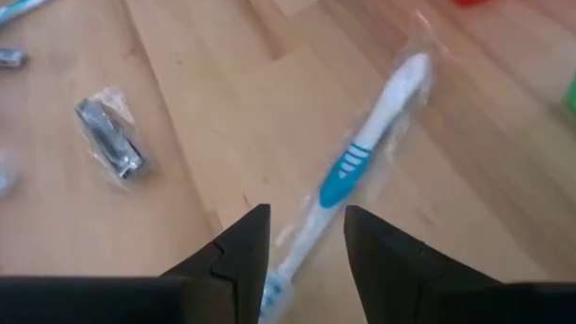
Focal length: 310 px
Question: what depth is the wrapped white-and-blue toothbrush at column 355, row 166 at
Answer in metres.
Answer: It's 0.136 metres away.

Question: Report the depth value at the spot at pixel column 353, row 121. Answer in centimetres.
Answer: Close to 15.6 centimetres.

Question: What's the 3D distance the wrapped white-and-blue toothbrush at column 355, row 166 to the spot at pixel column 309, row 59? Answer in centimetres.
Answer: My estimate is 7.6 centimetres.

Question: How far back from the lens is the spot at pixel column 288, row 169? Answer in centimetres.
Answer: About 15.4 centimetres from the camera.

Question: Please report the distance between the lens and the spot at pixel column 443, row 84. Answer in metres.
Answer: Somewhere near 0.153 metres.

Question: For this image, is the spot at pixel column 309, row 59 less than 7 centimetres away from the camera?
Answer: no

